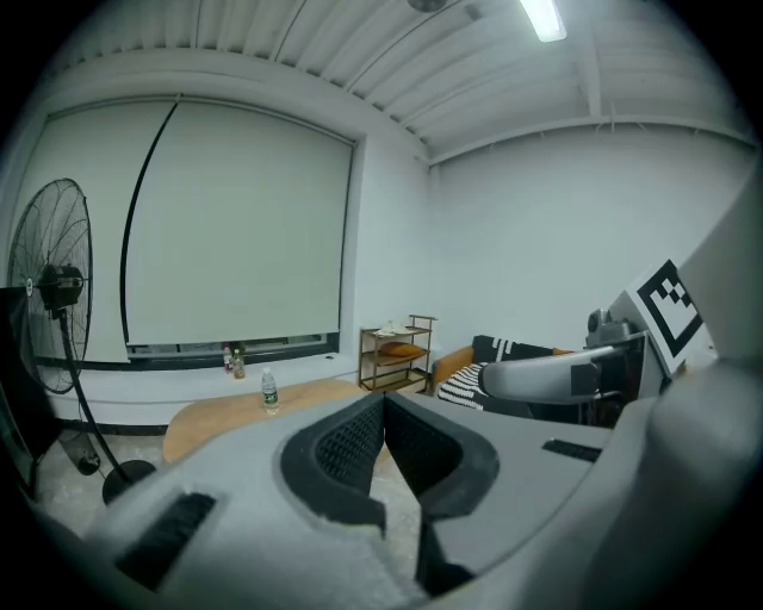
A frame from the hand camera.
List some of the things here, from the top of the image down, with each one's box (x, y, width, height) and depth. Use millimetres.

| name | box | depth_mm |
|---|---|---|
| wooden shelf cart | [358, 315, 78, 76] | 2117 |
| black and white blanket | [438, 336, 115, 82] | 1222 |
| orange cushion | [379, 342, 47, 15] | 1671 |
| clear plastic water bottle | [261, 367, 18, 46] | 696 |

